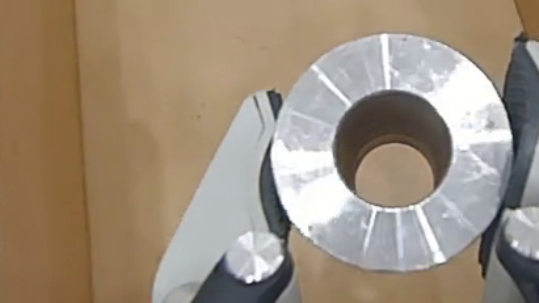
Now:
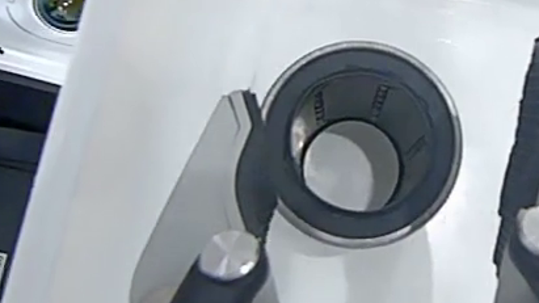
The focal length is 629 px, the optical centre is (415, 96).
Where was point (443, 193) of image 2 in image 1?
out of view
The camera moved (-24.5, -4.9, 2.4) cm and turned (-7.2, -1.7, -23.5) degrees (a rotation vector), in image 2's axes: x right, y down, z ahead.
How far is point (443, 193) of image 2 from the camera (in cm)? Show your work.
Same point in image 1: out of view, so can't triangulate
Depth by eye ≈ 15.2 cm
